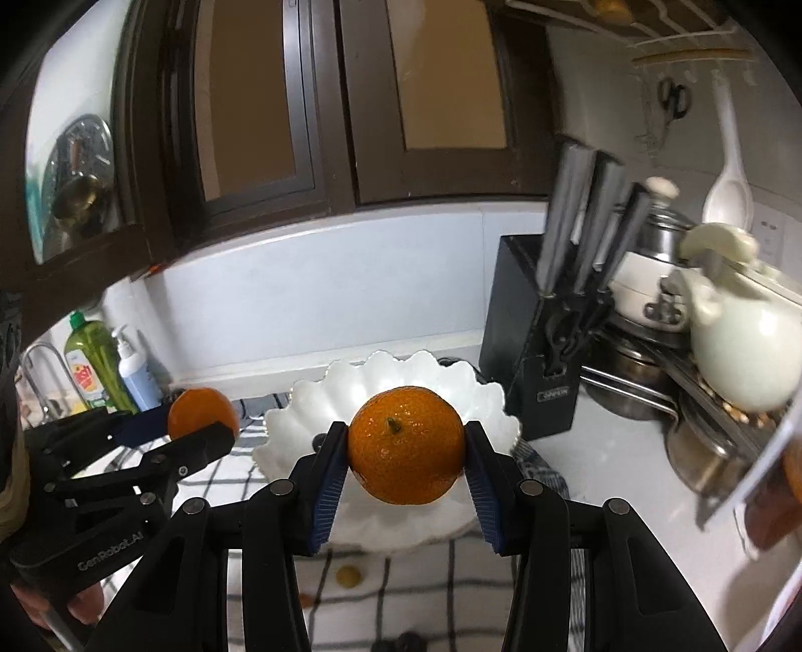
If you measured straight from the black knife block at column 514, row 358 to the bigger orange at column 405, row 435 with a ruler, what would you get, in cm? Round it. around 25 cm
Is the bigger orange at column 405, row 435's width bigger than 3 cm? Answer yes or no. yes
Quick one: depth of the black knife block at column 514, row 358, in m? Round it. around 0.32 m
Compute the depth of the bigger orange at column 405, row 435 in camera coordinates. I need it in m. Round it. around 0.10 m
